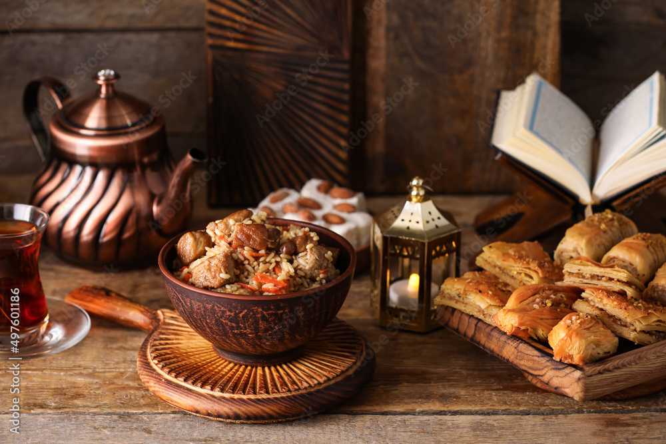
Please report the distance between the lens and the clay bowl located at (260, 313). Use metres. 0.842
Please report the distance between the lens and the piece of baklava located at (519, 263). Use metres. 0.945
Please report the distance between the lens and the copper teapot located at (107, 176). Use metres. 1.068
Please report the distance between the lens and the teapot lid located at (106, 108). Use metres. 1.064
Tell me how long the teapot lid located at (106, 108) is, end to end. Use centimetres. 8.9
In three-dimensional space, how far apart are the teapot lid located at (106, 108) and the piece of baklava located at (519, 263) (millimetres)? 443
